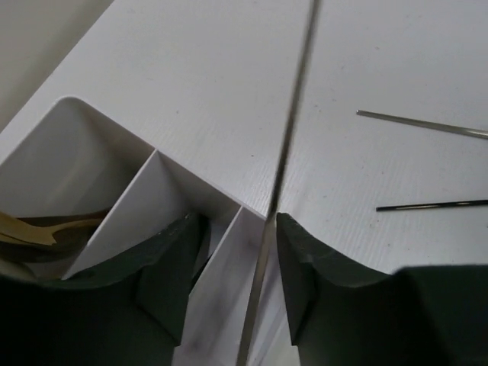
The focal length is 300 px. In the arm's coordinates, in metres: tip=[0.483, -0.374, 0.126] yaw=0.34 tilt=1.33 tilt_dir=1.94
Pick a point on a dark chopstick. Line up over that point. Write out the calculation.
Dark chopstick: pixel (465, 203)
Going straight down, the gripper lands at: (238, 230)
Gap right in the picture ≈ 0.180 m
Gap up in the picture ≈ 0.044 m
Picture right, in the arm's axes = (cos(yaw), sin(yaw)) = (cos(0.34), sin(0.34)) = (0.943, 0.333)
Picture up, in the arm's axes = (-sin(yaw), cos(yaw)) = (-0.333, 0.943)
Move = gap right × picture right + gap up × picture up = 0.180 × (0.943, 0.333) + 0.044 × (-0.333, 0.943) = (0.155, 0.101) m
New position = tip + move = (0.483, -0.374) + (0.155, 0.101) = (0.638, -0.273) m
Distance to move = √(0.155² + 0.101²) = 0.185 m
Lined up already (within 0.02 m)? 0.185 ≥ 0.02, so no
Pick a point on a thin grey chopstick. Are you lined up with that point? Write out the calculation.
Thin grey chopstick: pixel (471, 133)
Going straight down, the gripper lands at: (238, 230)
Gap right in the picture ≈ 0.205 m
Gap up in the picture ≈ 0.111 m
Picture right, in the arm's axes = (cos(yaw), sin(yaw)) = (cos(0.34), sin(0.34)) = (0.943, 0.333)
Picture up, in the arm's axes = (-sin(yaw), cos(yaw)) = (-0.333, 0.943)
Move = gap right × picture right + gap up × picture up = 0.205 × (0.943, 0.333) + 0.111 × (-0.333, 0.943) = (0.156, 0.173) m
New position = tip + move = (0.483, -0.374) + (0.156, 0.173) = (0.639, -0.201) m
Distance to move = √(0.156² + 0.173²) = 0.233 m
Lined up (within 0.02 m)? 0.233 ≥ 0.02, so no
